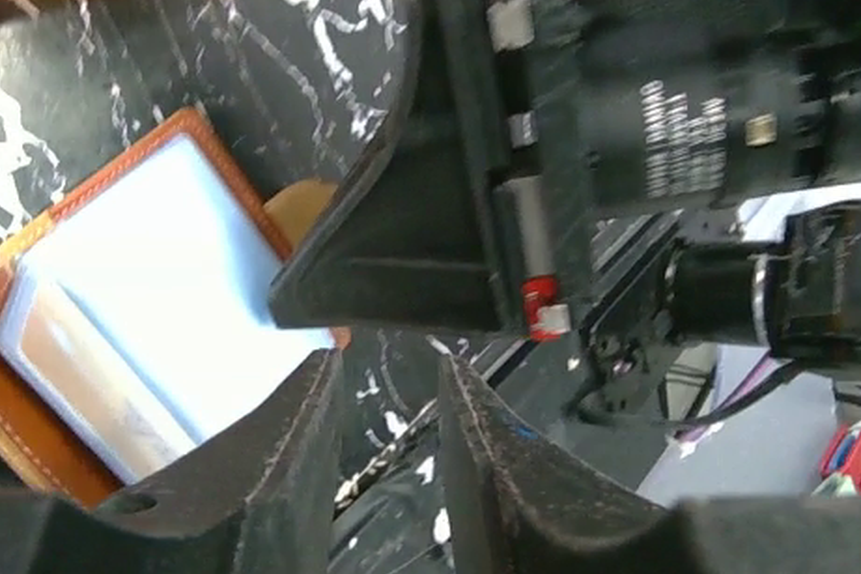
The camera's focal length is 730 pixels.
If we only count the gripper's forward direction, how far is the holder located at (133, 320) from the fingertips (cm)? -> Roughly 4.8 cm.
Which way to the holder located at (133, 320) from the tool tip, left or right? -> Looks like left.
